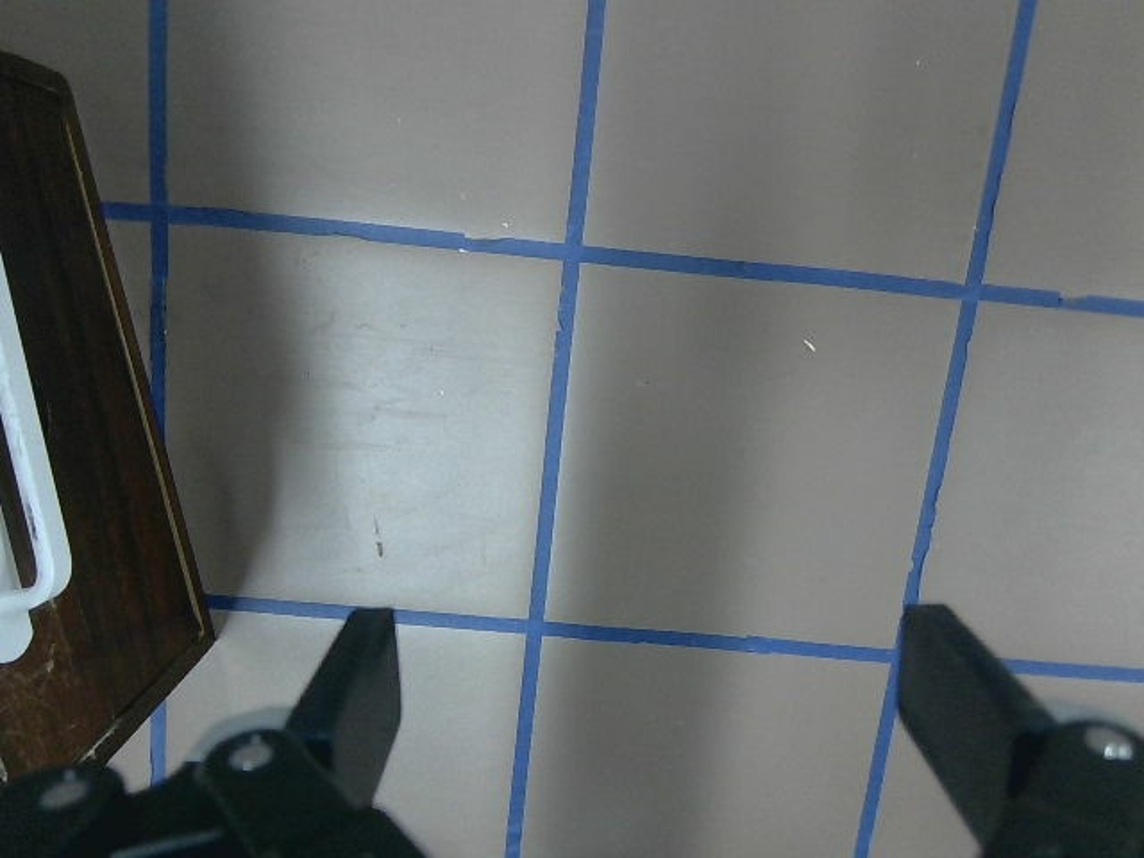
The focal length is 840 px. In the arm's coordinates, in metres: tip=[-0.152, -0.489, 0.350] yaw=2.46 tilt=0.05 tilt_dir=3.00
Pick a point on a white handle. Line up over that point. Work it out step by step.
White handle: pixel (18, 403)
Spot straight below the gripper: (595, 387)
Error right in the picture ≈ -0.230 m
Error up in the picture ≈ 0.021 m
Picture right, in the arm's axes = (cos(yaw), sin(yaw)) = (cos(2.46), sin(2.46)) = (-0.777, 0.630)
Picture up, in the arm's axes = (-sin(yaw), cos(yaw)) = (-0.630, -0.777)
Move = error right · picture right + error up · picture up = -0.230 · (-0.777, 0.630) + 0.021 · (-0.630, -0.777) = (0.165, -0.161) m
New position = tip + move = (-0.152, -0.489) + (0.165, -0.161) = (0.013, -0.650) m
Length of the move = √(0.165² + (-0.161)²) = 0.231 m
Already lined up (within 0.02 m)? 0.231 ≥ 0.02, so no
